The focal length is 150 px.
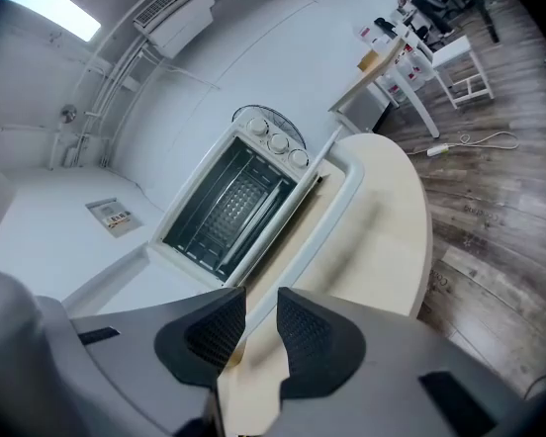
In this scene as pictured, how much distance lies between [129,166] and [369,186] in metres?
2.646

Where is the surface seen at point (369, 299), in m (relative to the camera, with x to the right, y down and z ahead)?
(0.091, 0.076, 0.119)

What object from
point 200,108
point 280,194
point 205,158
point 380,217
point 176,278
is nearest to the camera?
point 380,217

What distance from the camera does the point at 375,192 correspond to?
194 mm

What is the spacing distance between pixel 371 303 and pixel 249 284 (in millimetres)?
294

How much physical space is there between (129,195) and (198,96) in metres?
1.543

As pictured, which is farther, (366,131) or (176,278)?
(366,131)

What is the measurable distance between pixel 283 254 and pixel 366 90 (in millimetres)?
2537

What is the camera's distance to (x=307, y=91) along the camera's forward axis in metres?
1.521

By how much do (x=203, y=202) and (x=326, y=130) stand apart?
1.932m

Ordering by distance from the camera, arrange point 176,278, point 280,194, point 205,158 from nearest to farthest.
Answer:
point 205,158 → point 280,194 → point 176,278

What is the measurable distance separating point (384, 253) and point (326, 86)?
7.566 feet

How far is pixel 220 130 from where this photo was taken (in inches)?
62.20

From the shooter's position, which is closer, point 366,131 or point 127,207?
point 127,207

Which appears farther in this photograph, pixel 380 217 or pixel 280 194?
pixel 280 194

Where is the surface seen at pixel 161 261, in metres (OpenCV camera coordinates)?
(-1.111, 0.442, 1.257)

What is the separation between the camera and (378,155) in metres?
0.231

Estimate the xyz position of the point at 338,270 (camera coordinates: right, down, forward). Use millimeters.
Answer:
(81, 64, 172)

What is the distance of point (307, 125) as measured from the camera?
164.5cm

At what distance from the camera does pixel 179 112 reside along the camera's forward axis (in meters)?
1.457

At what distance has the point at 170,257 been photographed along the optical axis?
305 millimetres

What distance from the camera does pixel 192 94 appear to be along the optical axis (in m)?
1.411

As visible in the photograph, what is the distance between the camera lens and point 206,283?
0.328 m
